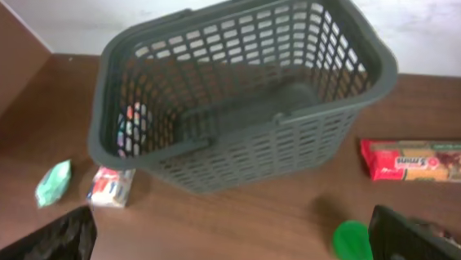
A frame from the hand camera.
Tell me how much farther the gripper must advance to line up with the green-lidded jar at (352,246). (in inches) 8.7
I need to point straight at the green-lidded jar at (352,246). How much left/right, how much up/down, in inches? right 7.2; down 10.8
